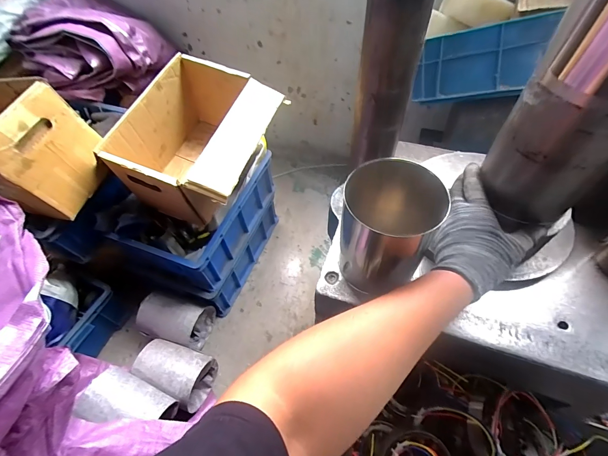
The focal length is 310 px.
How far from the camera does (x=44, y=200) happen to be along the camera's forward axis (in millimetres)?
610

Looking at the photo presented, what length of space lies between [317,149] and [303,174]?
0.163 m

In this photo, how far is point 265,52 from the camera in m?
1.041

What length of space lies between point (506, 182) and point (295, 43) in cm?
84.4

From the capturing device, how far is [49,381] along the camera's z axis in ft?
1.562

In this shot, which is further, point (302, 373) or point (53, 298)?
point (53, 298)

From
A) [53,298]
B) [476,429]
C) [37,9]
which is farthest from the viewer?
[37,9]

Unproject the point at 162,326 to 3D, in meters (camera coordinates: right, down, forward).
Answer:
(-0.364, 0.255, 0.805)

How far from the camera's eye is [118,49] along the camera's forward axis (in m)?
0.830

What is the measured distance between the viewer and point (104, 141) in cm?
63.5

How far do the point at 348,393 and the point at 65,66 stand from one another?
42.44 inches

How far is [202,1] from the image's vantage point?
0.996m

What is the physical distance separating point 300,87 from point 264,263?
2.050 feet

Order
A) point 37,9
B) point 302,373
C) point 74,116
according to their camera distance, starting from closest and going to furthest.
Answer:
point 302,373, point 74,116, point 37,9

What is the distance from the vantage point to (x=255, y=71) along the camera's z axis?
3.642 ft

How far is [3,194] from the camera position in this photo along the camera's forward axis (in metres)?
0.560

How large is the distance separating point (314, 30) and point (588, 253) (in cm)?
89.8

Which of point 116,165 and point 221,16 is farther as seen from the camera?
point 221,16

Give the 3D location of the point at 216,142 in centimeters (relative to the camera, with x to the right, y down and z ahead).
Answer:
(-17.6, -17.1, 62.5)

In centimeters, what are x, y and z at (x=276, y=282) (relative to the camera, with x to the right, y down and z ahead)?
(-8.6, 17.1, 98.0)

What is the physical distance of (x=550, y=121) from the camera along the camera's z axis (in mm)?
320

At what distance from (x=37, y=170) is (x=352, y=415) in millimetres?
696
